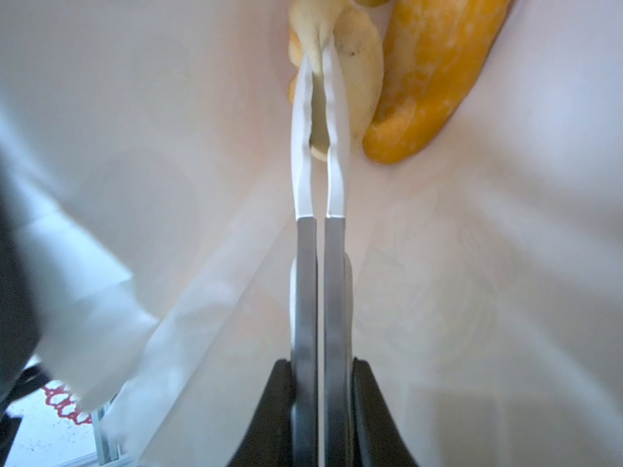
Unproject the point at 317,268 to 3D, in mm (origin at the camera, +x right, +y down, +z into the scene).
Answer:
(2, 10, 84)

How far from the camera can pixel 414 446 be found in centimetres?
18.3

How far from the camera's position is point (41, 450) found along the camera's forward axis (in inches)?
20.96

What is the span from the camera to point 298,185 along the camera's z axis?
0.088m

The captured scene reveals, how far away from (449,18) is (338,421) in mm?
179

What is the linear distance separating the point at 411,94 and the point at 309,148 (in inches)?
3.99

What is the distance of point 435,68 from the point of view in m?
0.141

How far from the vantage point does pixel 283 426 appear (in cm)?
6.9

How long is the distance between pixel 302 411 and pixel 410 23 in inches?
7.26

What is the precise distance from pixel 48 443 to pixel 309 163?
777 millimetres

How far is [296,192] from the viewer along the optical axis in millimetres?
88

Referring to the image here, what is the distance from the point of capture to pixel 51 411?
51.7cm

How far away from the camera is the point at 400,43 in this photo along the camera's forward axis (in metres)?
0.145

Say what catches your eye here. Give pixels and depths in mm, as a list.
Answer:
- orange loaf [429,81]: 145 mm

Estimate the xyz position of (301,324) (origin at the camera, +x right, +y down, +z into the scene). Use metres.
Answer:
(-0.003, 0.025, 0.078)
